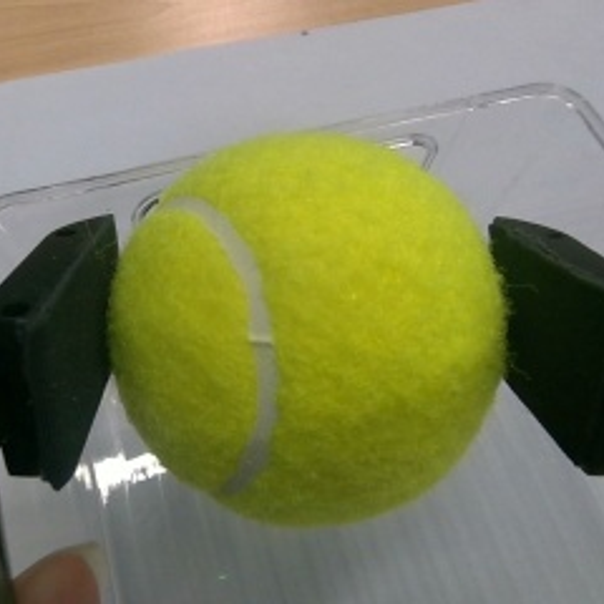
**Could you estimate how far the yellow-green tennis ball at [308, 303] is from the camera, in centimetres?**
Looks like 8 cm.

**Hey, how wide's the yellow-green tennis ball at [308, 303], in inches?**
3 in

